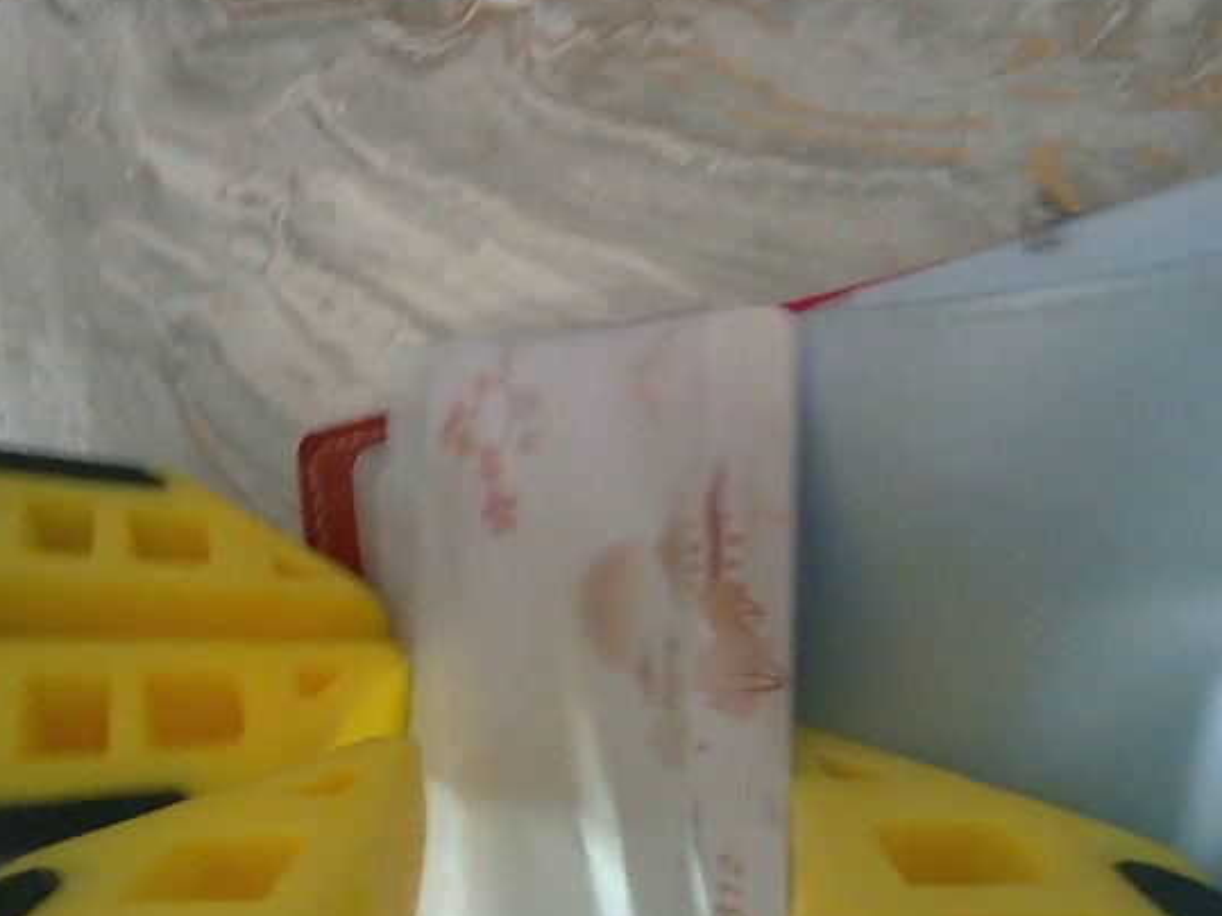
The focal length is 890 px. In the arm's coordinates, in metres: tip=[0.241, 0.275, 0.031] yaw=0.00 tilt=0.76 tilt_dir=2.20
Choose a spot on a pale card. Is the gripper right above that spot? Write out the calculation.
Pale card: pixel (608, 572)
Spot straight below the gripper: (584, 773)
Offset right in the picture ≈ 0.005 m
Offset up in the picture ≈ 0.021 m
Picture right, in the arm's axes = (cos(yaw), sin(yaw)) = (cos(0.00), sin(0.00)) = (1.000, 0.000)
Picture up, in the arm's axes = (-sin(yaw), cos(yaw)) = (0.000, 1.000)
Move = offset right · picture right + offset up · picture up = 0.005 · (1.000, 0.000) + 0.021 · (0.000, 1.000) = (0.005, 0.021) m
Goal = tip + move = (0.241, 0.275) + (0.005, 0.021) = (0.246, 0.296) m
Distance to move = √(0.005² + 0.021²) = 0.022 m
Lined up (within 0.02 m)? 0.022 ≥ 0.02, so no
